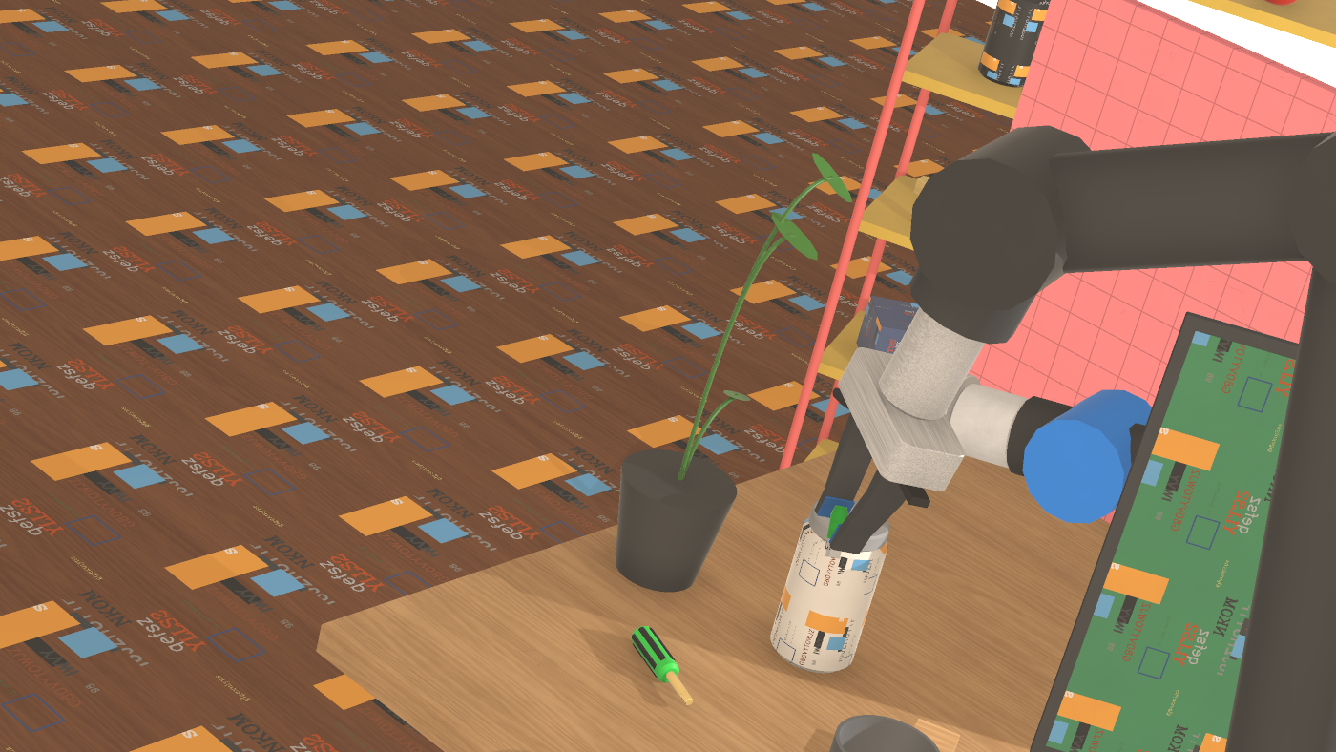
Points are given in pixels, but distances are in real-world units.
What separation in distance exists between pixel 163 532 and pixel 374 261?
1.092m

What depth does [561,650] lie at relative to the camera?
202.2cm

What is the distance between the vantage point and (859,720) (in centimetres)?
184.6

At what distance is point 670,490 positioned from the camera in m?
2.115

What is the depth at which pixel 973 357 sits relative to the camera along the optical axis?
1.509 meters

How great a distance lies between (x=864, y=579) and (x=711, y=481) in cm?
18.1

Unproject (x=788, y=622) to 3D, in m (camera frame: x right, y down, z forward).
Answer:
(0.103, 0.210, 2.074)

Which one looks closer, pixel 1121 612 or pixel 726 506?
pixel 1121 612

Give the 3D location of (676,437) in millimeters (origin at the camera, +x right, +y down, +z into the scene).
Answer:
(14, 103, 4068)

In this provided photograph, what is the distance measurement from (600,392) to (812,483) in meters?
1.772

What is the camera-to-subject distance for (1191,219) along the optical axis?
1385 mm

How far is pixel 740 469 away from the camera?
4.019 m

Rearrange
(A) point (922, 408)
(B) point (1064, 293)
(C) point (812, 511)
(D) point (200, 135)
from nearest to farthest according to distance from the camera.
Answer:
(A) point (922, 408) < (C) point (812, 511) < (B) point (1064, 293) < (D) point (200, 135)

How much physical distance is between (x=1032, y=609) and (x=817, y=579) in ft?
1.046

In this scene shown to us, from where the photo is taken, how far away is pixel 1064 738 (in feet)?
5.823

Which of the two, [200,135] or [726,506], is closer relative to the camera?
[726,506]

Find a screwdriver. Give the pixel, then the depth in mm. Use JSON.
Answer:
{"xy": [658, 659], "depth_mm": 2011}

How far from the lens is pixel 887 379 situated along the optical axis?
1528mm
